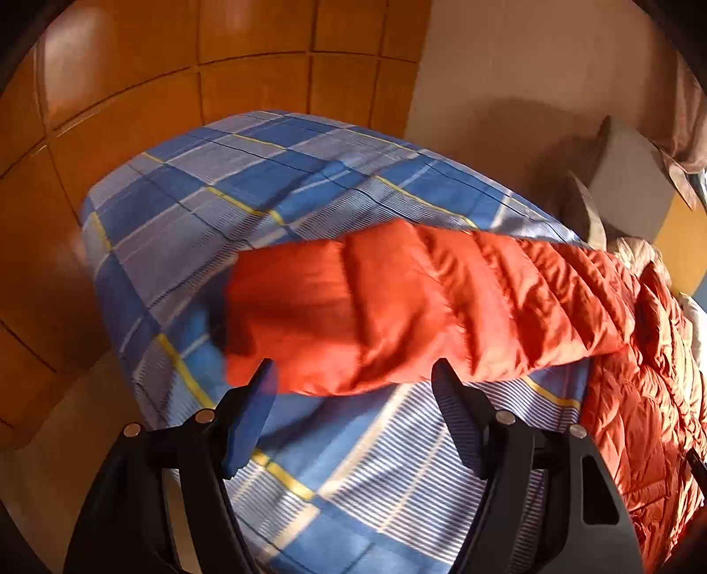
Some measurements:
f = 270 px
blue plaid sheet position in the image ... column 186, row 230
